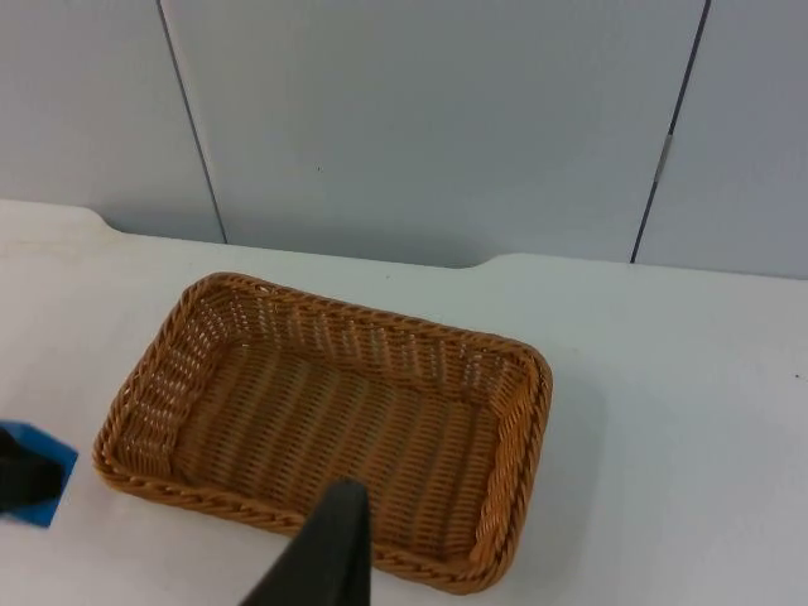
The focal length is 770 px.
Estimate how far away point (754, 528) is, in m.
0.545
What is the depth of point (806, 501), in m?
0.558
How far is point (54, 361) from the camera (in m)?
0.665
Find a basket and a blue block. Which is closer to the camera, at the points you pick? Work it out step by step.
Basket: pixel (178, 380), depth: about 60.3 cm
Blue block: pixel (57, 456), depth: about 46.8 cm
Compare the depths: 46.8 < 60.3
Closer: blue block
